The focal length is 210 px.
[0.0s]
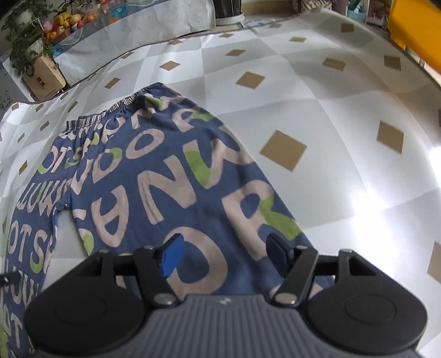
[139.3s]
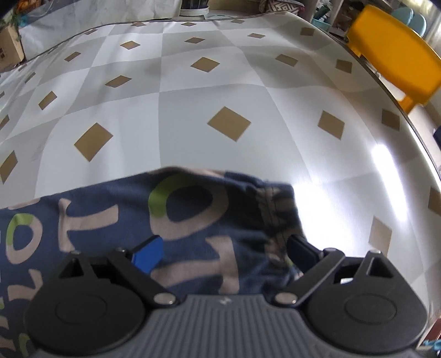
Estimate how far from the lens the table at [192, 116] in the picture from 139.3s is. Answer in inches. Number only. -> 9.7
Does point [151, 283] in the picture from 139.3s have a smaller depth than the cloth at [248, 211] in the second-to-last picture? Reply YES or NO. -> YES
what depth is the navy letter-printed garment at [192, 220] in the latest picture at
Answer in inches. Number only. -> 7.1
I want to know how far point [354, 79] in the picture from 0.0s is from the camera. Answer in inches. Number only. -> 11.1
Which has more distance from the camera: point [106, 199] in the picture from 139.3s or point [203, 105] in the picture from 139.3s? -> point [203, 105] in the picture from 139.3s
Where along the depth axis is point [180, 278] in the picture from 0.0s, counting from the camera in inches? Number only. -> 6.9
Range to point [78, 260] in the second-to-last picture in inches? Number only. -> 8.0
